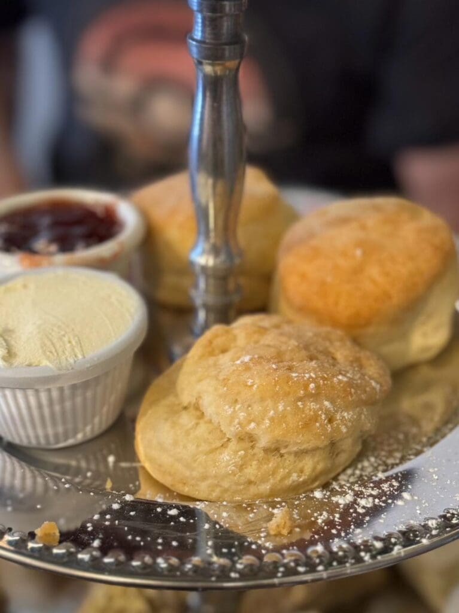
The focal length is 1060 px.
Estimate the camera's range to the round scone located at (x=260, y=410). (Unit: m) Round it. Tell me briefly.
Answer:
Along the camera's viewing axis, the round scone located at (x=260, y=410) is 0.29m out.
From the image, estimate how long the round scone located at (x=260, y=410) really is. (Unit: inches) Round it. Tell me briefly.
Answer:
Physically, the round scone located at (x=260, y=410) is about 3in in length.
